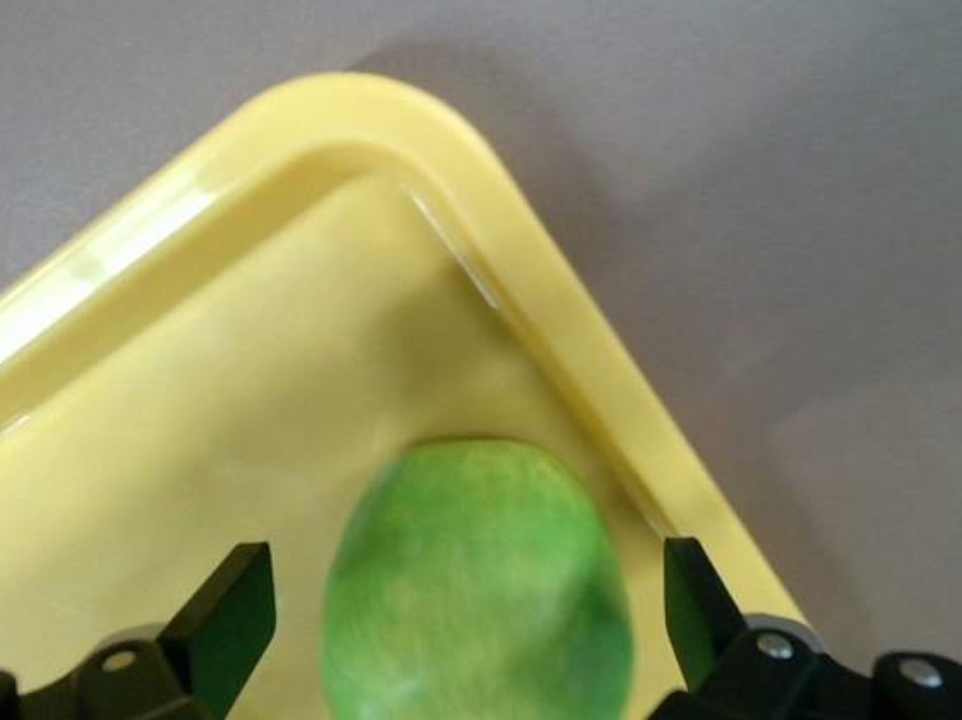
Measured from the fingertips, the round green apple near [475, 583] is one inch away.
